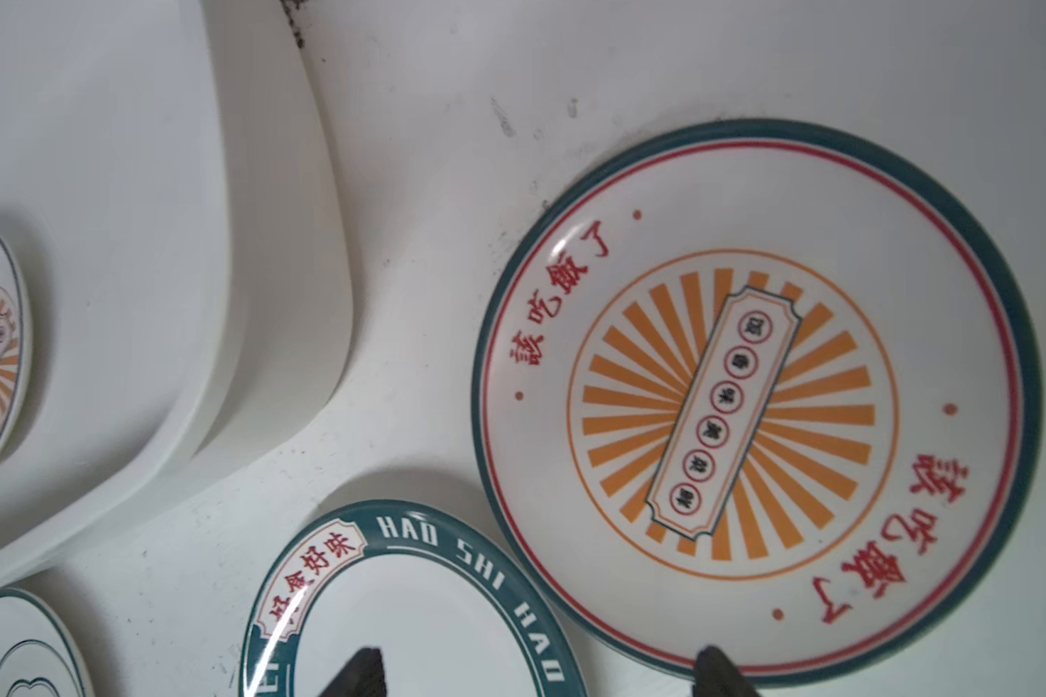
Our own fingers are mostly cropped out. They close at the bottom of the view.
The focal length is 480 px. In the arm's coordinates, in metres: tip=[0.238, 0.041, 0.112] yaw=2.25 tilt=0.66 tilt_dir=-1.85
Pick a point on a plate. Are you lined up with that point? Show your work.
Plate: pixel (761, 399)
Where the gripper would land, going straight down: (637, 550)
Gap right in the picture ≈ 0.046 m
Gap up in the picture ≈ 0.053 m
Picture right, in the arm's axes = (cos(yaw), sin(yaw)) = (cos(2.25), sin(2.25)) = (-0.628, 0.778)
Picture up, in the arm's axes = (-sin(yaw), cos(yaw)) = (-0.778, -0.628)
Move = gap right × picture right + gap up × picture up = 0.046 × (-0.628, 0.778) + 0.053 × (-0.778, -0.628) = (-0.070, 0.003) m
Target = tip + move = (0.238, 0.041) + (-0.070, 0.003) = (0.168, 0.044) m
Length of the move = √((-0.070)² + 0.003²) = 0.070 m
Lined up (within 0.02 m)? 0.070 ≥ 0.02, so no
